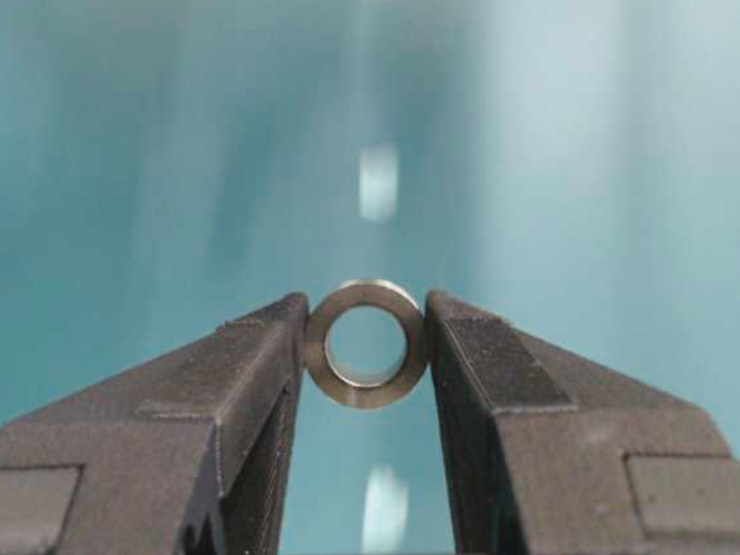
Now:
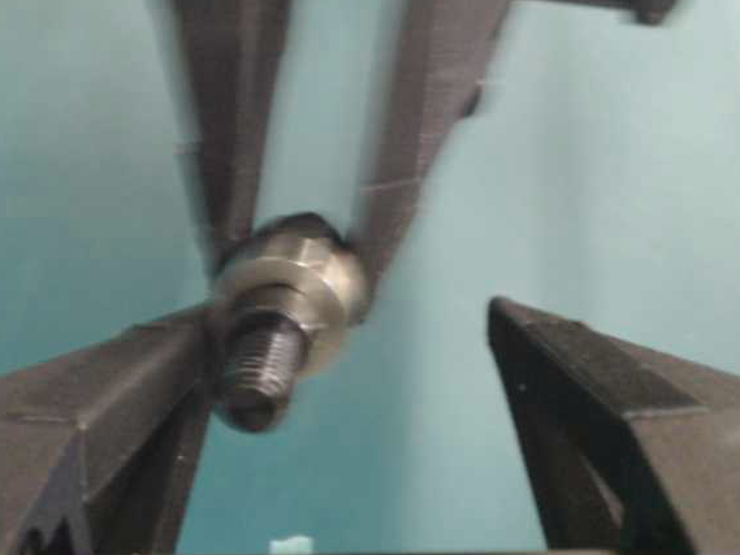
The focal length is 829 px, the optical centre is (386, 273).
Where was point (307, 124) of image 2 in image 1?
out of view
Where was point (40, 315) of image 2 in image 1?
[131, 36]
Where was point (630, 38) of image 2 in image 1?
out of view
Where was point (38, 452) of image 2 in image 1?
on the gripper
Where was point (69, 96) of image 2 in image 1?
out of view
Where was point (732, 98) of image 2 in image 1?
out of view
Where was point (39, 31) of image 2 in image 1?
out of view
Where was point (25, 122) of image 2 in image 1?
out of view
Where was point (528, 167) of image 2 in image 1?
out of view
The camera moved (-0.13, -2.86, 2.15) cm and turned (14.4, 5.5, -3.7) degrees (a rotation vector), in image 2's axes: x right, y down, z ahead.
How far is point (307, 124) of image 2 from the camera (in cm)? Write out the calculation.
Match in image 1: out of view, so can't triangulate
Depth ≈ 31.6 cm
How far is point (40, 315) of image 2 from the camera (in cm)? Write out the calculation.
Match in image 1: (131, 36)
Lens distortion: small
Corrected for the turn = (131, 36) rotated by (-14.4, -5.5, 3.7) degrees = (63, 228)
Parallax in y = 228 - 315 = -87 px
Pixels from centre = 228 - 273 = -45 px
Depth = (focal length × move down - pixels from centre × move ahead) / parallax = (829 × (-2.86) - (-45) × 2.15) / (-87) = (-2370.94 - (-96.75)) / (-87) = -2274.19 / (-87) = 26.1 cm
